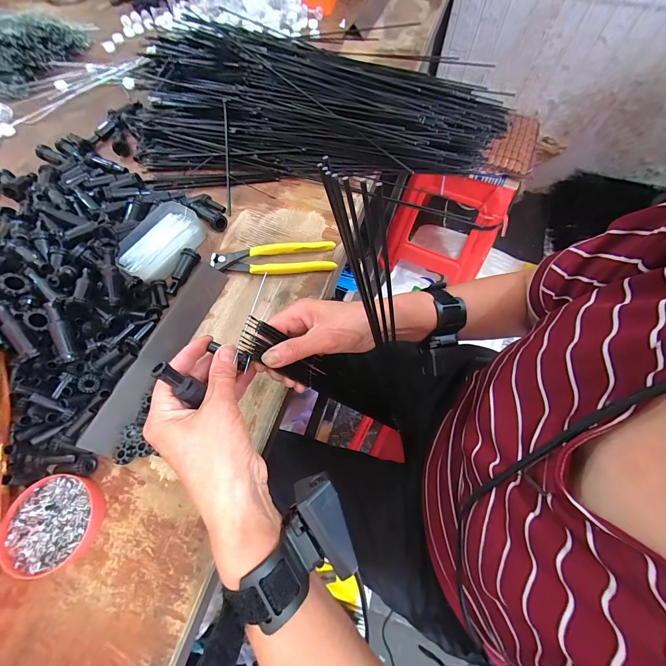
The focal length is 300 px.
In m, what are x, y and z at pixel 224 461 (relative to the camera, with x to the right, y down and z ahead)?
(-0.071, 0.084, 0.197)

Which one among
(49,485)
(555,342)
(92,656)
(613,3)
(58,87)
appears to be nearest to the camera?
(555,342)

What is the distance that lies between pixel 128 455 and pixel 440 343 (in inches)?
13.64

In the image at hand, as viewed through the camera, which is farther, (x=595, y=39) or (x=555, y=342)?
(x=595, y=39)

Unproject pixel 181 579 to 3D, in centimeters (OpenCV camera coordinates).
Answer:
(-13.7, 22.3, 27.0)

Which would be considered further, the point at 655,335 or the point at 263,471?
the point at 263,471

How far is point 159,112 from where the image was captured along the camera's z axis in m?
0.554

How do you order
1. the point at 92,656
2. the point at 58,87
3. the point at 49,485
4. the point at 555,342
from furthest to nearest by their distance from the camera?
the point at 58,87 > the point at 49,485 > the point at 92,656 > the point at 555,342

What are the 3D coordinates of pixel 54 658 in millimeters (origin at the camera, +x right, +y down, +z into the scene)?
(-233, 273, 250)

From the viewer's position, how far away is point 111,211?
441 mm

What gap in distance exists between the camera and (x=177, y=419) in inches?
8.53

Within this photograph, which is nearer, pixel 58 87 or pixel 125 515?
pixel 125 515

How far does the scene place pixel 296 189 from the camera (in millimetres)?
487

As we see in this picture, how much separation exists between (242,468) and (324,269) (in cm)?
27.5

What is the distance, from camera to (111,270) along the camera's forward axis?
34.9 centimetres

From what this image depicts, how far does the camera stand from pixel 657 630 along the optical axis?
4.86 inches

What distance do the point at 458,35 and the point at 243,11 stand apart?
2.006 ft

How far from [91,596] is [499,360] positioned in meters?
0.429

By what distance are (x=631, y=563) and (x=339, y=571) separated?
0.552ft

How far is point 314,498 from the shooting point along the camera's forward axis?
0.706 ft

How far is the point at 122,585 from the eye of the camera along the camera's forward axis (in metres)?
0.269

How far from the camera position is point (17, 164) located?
55.6cm

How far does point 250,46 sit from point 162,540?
76.0 cm
